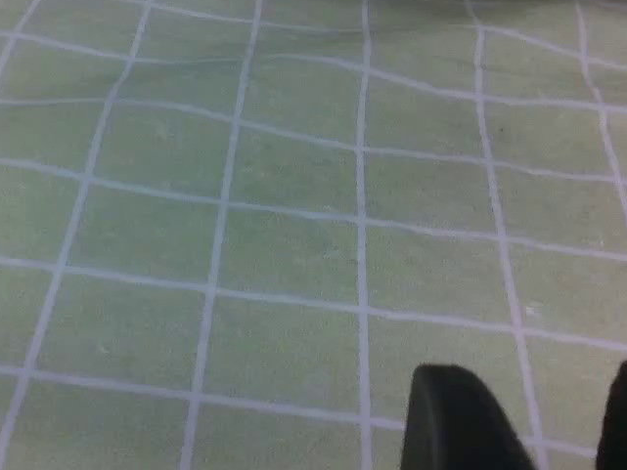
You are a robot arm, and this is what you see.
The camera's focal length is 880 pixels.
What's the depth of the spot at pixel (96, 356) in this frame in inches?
around 9.9 in
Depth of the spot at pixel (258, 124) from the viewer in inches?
around 13.1 in
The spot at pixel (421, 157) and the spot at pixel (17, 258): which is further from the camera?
the spot at pixel (421, 157)
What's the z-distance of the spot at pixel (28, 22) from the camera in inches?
around 14.1 in
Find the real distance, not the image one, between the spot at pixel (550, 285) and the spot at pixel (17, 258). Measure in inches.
around 6.8 in
